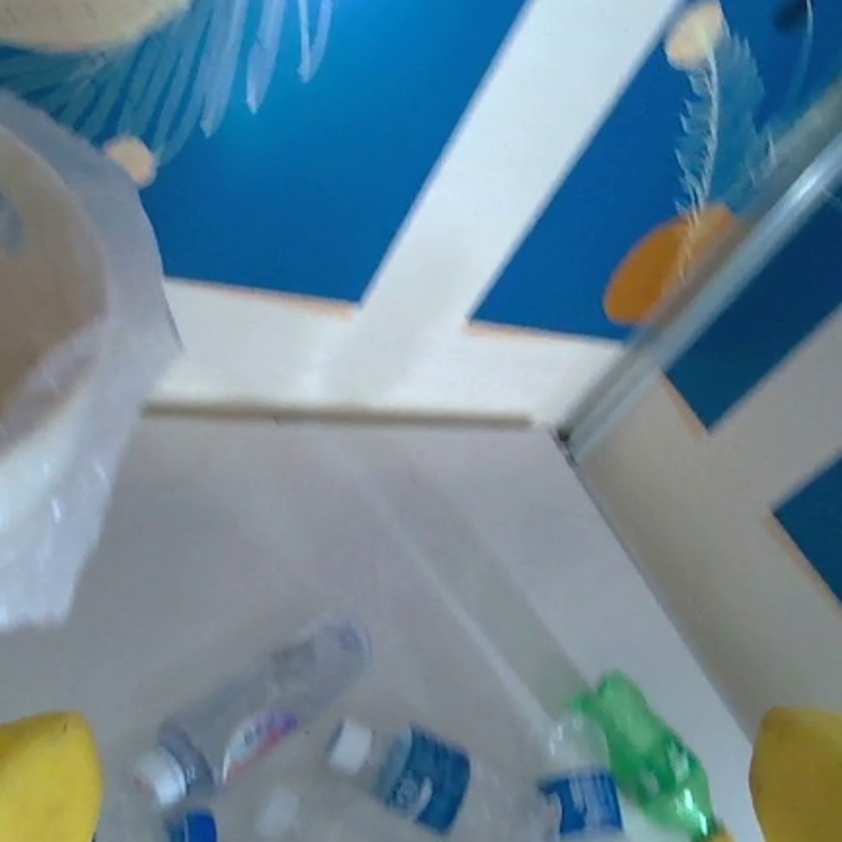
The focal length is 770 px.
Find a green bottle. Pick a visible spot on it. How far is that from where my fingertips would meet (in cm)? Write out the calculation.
Where the fingertips would meet: at (424, 750), depth ≈ 9.4 cm
Green bottle: at (658, 772), depth ≈ 59.7 cm
Forward = object depth - fingertip depth = 59.7 - 9.4 = 50.3 cm
Right of the fingertips ≈ 19.2 cm
Down from the fingertips ≈ 20.6 cm
Distance = √(forward² + right² + down²) = √(50.3² + 19.2² + 20.6²) = 57.6 cm
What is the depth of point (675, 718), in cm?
72.2
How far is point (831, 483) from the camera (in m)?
0.763
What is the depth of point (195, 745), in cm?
44.2
